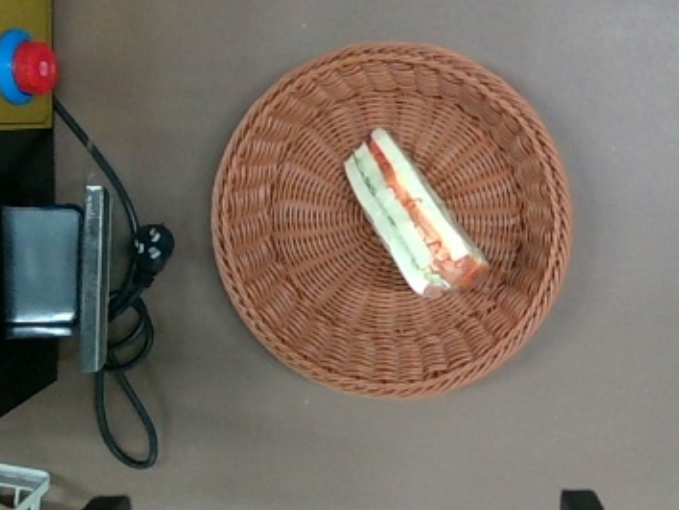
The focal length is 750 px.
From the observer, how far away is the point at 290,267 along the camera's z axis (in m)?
0.666

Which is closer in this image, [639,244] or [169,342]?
[639,244]

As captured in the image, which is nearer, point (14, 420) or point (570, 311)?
point (570, 311)

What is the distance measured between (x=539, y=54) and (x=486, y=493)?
0.402m

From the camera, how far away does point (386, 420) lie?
0.693m

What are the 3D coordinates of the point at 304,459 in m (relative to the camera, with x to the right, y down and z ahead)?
(-0.030, 0.188, 0.712)

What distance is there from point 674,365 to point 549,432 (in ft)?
0.422

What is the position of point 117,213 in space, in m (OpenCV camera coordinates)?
(-0.192, -0.038, 0.692)

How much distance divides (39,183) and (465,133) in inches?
14.37

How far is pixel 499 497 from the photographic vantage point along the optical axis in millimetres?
689

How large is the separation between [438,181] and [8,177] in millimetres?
343

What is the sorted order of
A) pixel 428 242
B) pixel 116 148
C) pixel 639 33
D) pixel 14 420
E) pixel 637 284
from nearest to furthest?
pixel 428 242 < pixel 639 33 < pixel 637 284 < pixel 116 148 < pixel 14 420

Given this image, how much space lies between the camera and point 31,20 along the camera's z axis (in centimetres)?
63.5

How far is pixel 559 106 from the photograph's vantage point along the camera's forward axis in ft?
2.025

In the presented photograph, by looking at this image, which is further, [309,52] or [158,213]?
[158,213]

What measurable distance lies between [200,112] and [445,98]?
0.709 ft

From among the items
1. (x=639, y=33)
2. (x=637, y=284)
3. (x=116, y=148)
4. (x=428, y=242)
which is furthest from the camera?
(x=116, y=148)

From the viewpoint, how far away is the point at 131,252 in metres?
0.672

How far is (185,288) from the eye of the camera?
699 mm

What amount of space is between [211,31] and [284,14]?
6.5 centimetres

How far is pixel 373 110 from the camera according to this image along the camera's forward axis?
0.628 meters

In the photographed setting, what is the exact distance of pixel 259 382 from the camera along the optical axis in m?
0.705

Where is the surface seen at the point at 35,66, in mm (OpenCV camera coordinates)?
(-233, -148, 609)
